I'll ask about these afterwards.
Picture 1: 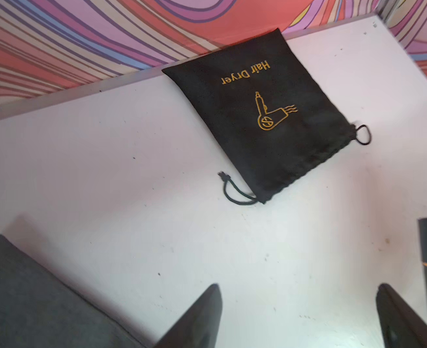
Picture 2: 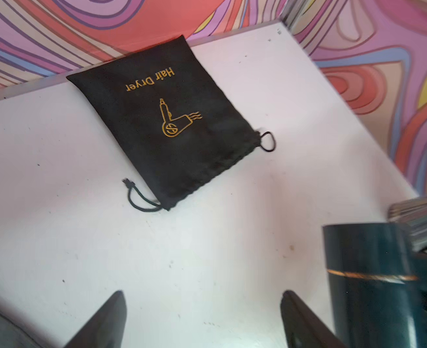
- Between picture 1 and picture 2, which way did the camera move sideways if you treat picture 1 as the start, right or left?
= right
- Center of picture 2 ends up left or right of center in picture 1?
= right
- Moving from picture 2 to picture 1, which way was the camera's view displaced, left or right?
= left
